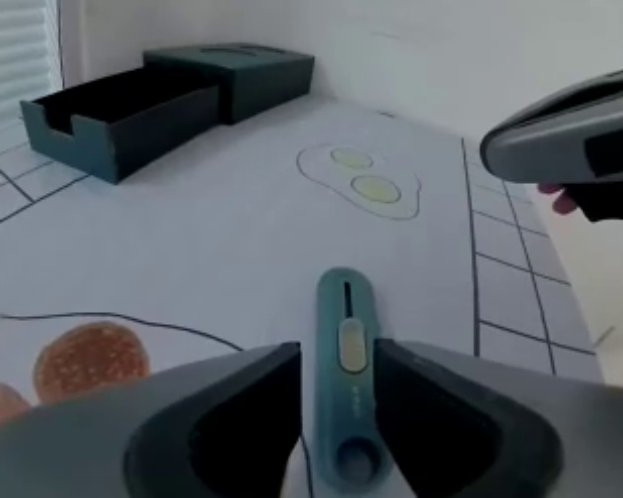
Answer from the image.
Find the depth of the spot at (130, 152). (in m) 0.209
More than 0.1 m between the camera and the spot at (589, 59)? yes
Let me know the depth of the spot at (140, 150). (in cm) 21.9
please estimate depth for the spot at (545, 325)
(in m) 0.166
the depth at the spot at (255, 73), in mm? 316
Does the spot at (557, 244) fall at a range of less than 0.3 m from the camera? no
